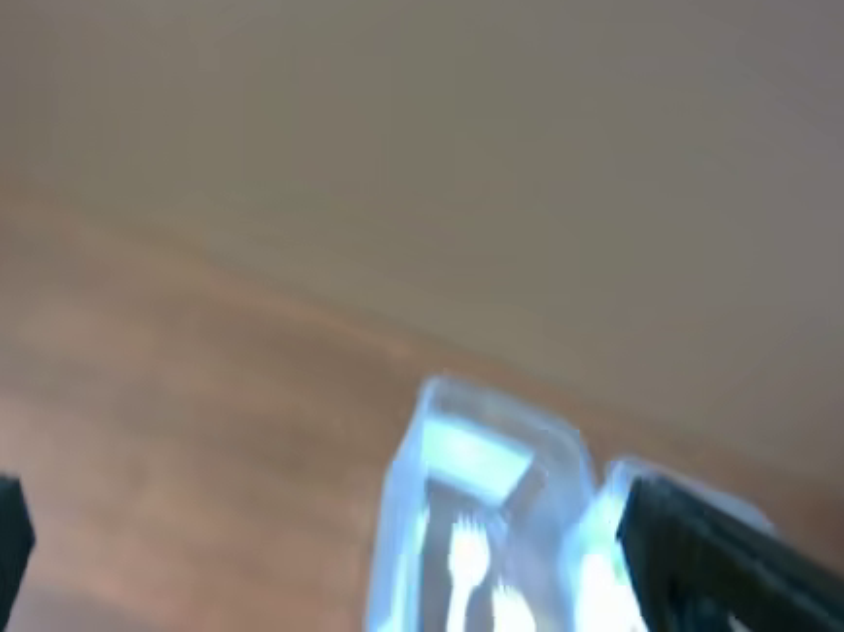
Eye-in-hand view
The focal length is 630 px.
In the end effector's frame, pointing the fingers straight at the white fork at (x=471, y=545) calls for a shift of 106 mm right and 318 mm down.
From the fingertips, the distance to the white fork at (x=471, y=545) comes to 431 mm.
